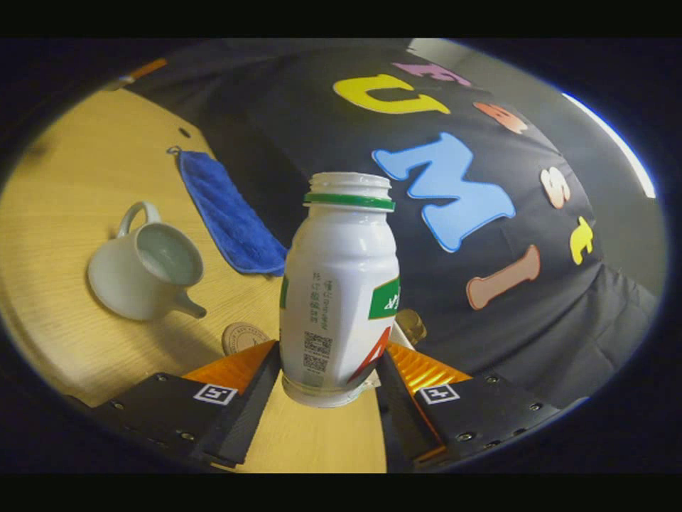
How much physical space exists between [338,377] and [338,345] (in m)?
0.03

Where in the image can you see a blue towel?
(227,214)

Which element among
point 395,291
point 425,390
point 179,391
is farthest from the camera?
point 395,291

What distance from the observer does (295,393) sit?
4.41 inches

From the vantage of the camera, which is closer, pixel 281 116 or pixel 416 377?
pixel 416 377

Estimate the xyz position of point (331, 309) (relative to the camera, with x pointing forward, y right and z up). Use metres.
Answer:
(0.090, -0.004, -0.026)

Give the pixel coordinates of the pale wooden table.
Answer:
(64,185)

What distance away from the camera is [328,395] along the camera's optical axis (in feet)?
0.35

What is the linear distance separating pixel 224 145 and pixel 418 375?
729mm

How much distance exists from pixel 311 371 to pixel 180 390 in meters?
0.07

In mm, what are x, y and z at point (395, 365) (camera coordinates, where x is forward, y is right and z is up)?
(102, 33, -68)

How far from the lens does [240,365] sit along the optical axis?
94 mm

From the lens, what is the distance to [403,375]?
92mm

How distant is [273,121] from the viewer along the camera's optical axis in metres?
0.50

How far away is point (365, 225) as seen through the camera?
0.09m

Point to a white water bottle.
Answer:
(339, 291)

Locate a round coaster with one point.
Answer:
(241, 337)

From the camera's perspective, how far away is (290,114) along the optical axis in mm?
489

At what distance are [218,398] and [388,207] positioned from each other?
11.7cm

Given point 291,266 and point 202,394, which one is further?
point 291,266

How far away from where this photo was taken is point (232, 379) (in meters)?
0.08

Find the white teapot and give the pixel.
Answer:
(146, 270)
